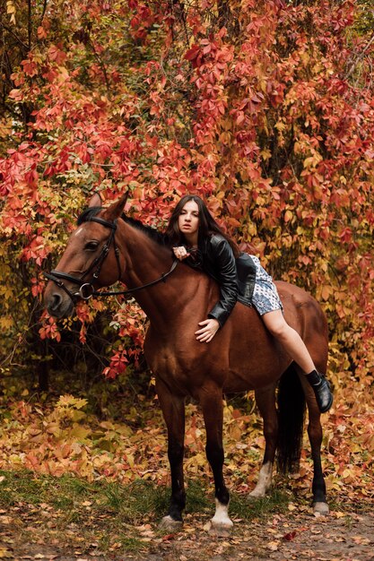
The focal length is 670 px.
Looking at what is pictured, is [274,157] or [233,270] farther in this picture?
[274,157]

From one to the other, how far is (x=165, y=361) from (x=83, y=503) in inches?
53.9

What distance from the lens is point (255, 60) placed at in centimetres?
648

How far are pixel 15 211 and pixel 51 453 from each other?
2269 mm

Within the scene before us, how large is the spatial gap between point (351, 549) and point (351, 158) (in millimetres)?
4372

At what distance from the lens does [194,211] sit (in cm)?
462

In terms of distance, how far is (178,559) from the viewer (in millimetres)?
4188

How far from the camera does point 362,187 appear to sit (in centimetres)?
778

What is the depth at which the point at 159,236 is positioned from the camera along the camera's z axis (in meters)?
4.60

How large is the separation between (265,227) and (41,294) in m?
2.66

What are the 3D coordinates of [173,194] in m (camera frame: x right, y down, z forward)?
(-0.12, -0.75, 5.84)

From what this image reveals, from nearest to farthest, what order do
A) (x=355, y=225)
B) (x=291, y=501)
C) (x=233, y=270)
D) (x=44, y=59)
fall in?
(x=233, y=270)
(x=291, y=501)
(x=44, y=59)
(x=355, y=225)

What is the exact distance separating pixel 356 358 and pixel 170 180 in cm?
466

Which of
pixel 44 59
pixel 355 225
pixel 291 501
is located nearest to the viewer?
pixel 291 501

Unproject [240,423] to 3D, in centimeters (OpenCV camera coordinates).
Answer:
(61, 163, 760)

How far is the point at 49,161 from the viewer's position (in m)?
5.82

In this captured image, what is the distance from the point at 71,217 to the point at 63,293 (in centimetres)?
224

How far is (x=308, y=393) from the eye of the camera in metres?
5.66

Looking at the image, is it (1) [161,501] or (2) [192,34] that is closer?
(1) [161,501]

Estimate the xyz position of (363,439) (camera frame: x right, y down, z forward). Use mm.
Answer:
(1880, 1694, 7082)

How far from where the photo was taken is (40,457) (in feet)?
20.0

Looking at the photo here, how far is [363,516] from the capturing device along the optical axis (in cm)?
525

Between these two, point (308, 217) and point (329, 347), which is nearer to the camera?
point (308, 217)
